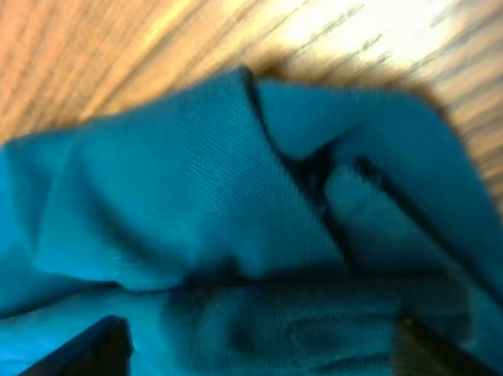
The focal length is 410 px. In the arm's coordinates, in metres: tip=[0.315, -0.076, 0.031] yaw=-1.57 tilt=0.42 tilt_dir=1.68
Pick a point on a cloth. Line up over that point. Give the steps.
Cloth: at (259, 215)
Where the gripper would land: (285, 294)
Gap right in the image ~ -0.009 m
Gap up in the image ~ 0.019 m
Image right, in the arm's axes = (cos(yaw), sin(yaw)) = (cos(-1.57), sin(-1.57)) = (0.001, -1.000)
Image up, in the arm's axes = (-sin(yaw), cos(yaw)) = (1.000, 0.001)
Move = gap right * image right + gap up * image up = -0.009 * (0.001, -1.000) + 0.019 * (1.000, 0.001) = (0.019, 0.009) m
Goal = tip + move = (0.315, -0.076) + (0.019, 0.009) = (0.334, -0.067) m
Length of the move = sqrt(0.019**2 + 0.009**2) = 0.021 m
Lined up before the move (within 0.02 m)? 0.021 >= 0.02, so no
